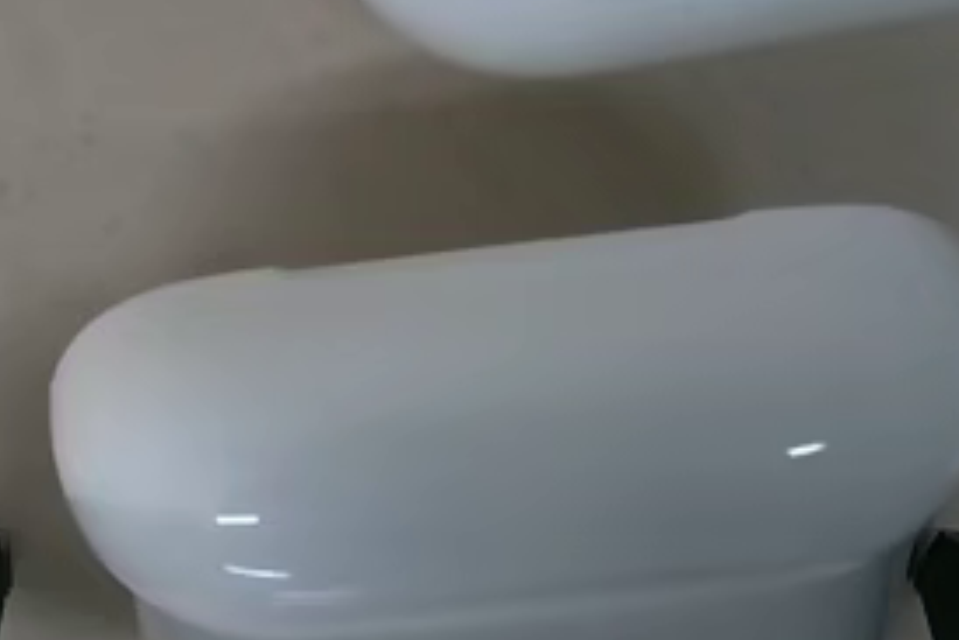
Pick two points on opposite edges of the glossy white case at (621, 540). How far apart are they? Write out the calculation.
Real size ≈ 4.3 cm
Edge pixels: (139, 596), (939, 504)
Size in the image = √((939 - 139)² + (596 - 504)²) = 805 px
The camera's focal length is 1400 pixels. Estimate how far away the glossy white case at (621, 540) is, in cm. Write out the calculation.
Distance = focal length × real size / size in the image = 1400 × 4.3 / 805 = 7.5 cm
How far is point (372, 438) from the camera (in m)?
0.070
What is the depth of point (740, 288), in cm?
6.9
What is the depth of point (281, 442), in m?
0.070
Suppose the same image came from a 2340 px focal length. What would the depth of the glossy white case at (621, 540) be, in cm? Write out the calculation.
Distance = focal length × real size / size in the image = 2340 × 4.3 / 805 = 12.5 cm
